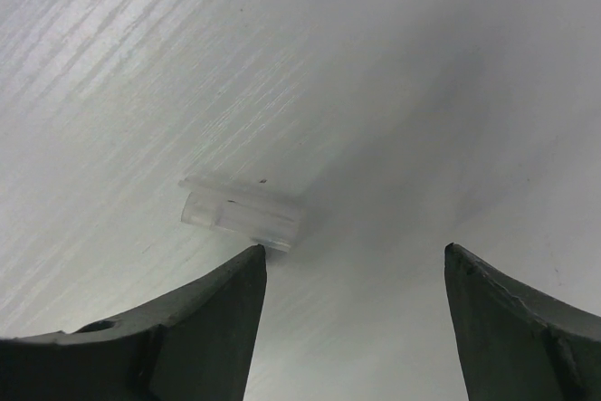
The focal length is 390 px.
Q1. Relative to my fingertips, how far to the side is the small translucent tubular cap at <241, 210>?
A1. It's 4.2 cm to the left.

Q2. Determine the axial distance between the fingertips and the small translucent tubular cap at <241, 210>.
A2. Close to 0.9 cm.

